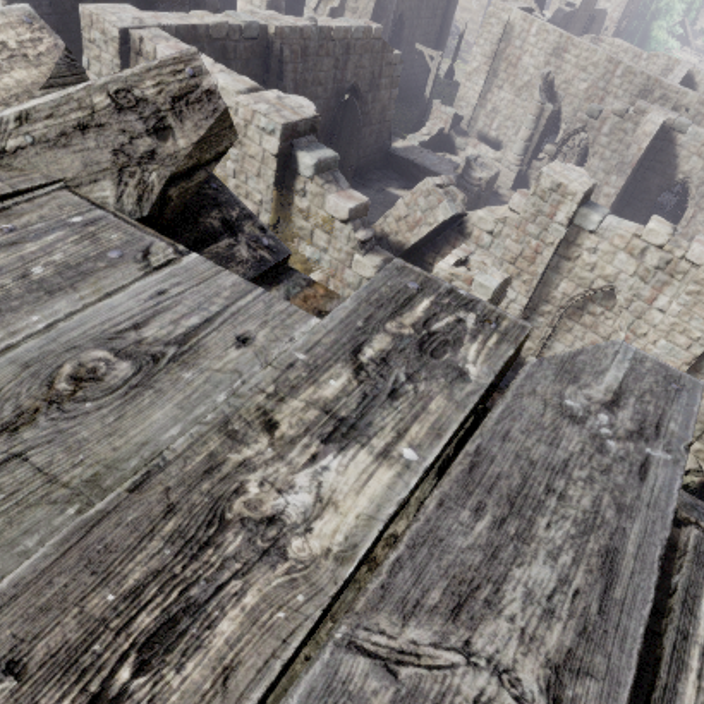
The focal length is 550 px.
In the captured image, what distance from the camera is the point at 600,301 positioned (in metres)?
14.8

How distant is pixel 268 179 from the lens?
1253 cm

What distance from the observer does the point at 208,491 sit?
1.32 meters

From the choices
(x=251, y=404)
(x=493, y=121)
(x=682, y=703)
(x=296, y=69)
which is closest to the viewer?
(x=682, y=703)

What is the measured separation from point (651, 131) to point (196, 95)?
25.6m

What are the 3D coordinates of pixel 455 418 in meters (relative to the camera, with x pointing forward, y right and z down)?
(1.52, 0.30, 0.19)

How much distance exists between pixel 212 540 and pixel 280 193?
484 inches

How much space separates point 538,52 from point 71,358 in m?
33.3

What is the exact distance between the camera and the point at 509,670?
101 centimetres

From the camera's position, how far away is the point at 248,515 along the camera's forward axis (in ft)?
4.17

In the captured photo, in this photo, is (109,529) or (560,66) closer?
(109,529)

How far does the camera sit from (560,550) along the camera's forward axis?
1.23 metres

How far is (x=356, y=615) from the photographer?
3.50 ft

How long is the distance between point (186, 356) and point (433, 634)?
40.5 inches

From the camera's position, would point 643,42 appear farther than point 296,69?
Yes

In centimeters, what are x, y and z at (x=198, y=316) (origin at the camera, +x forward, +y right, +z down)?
(179, -46, -10)

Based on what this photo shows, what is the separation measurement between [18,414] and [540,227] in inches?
575

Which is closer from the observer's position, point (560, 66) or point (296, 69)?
point (296, 69)

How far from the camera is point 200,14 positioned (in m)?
15.4

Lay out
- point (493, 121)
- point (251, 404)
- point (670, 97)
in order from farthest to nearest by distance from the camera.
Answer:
point (493, 121) > point (670, 97) > point (251, 404)

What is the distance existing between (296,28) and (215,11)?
5.15 m

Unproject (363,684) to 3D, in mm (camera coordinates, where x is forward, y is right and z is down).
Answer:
(974, 24, 608)

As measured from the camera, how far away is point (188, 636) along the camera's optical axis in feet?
3.51
